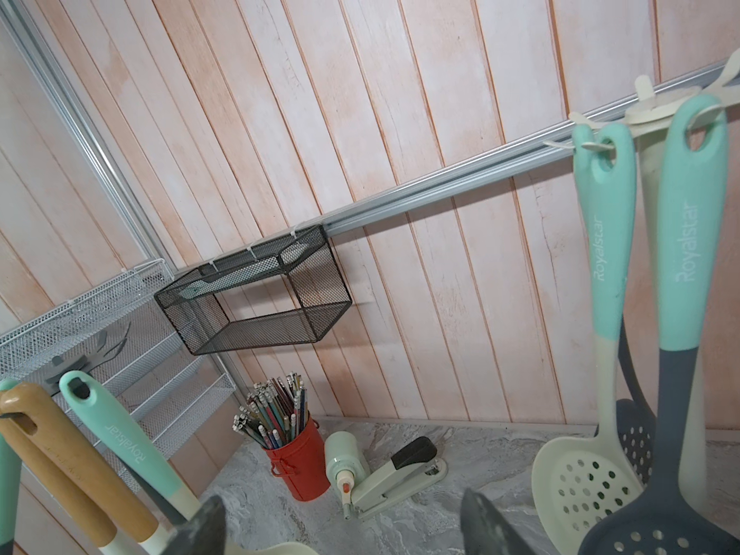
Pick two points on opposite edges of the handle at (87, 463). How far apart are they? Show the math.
Actual span ≈ 13.2 cm
Edge pixels: (9, 390), (161, 532)
Span in pixels = √((161 − 9)² + (532 − 390)²) = 208 px
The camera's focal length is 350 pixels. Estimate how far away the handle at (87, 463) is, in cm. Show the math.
Depth = focal length × actual span ÷ span in pixels = 350 × 13.2 ÷ 208 = 22.2 cm
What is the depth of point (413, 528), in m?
0.495
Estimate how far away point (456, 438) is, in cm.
59.5
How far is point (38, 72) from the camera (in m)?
0.679
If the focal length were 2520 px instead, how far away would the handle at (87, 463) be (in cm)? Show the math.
Depth = focal length × actual span ÷ span in pixels = 2520 × 13.2 ÷ 208 = 159.9 cm
